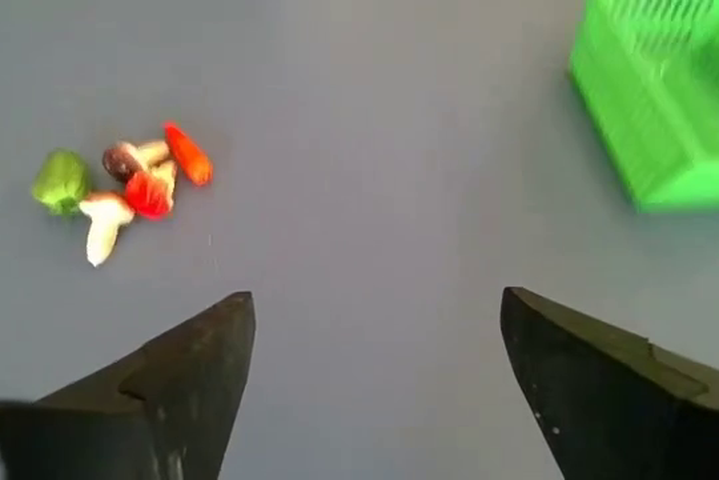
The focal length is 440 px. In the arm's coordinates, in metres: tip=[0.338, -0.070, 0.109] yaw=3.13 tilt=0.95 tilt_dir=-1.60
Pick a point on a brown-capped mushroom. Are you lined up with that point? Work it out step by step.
Brown-capped mushroom: pixel (127, 159)
Where the gripper would land, going straight down: (348, 408)
Error right in the image ≈ -0.122 m
Error up in the image ≈ 0.126 m
Image right, in the arm's axes = (cos(yaw), sin(yaw)) = (cos(3.13), sin(3.13)) = (-1.000, 0.012)
Image up, in the arm's axes = (-sin(yaw), cos(yaw)) = (-0.012, -1.000)
Move = error right · image right + error up · image up = -0.122 · (-1.000, 0.012) + 0.126 · (-0.012, -1.000) = (0.120, -0.127) m
New position = tip + move = (0.338, -0.070) + (0.120, -0.127) = (0.458, -0.197) m
Length of the move = √(0.120² + (-0.127)²) = 0.175 m
Lined up (within 0.02 m)? 0.175 ≥ 0.02, so no
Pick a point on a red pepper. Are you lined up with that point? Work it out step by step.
Red pepper: pixel (195, 164)
Where the gripper would land, going straight down: (348, 408)
Error right in the image ≈ -0.086 m
Error up in the image ≈ 0.128 m
Image right, in the arm's axes = (cos(yaw), sin(yaw)) = (cos(3.13), sin(3.13)) = (-1.000, 0.012)
Image up, in the arm's axes = (-sin(yaw), cos(yaw)) = (-0.012, -1.000)
Move = error right · image right + error up · image up = -0.086 · (-1.000, 0.012) + 0.128 · (-0.012, -1.000) = (0.084, -0.129) m
New position = tip + move = (0.338, -0.070) + (0.084, -0.129) = (0.422, -0.199) m
Length of the move = √(0.084² + (-0.129)²) = 0.154 m
Lined up (within 0.02 m)? 0.154 ≥ 0.02, so no
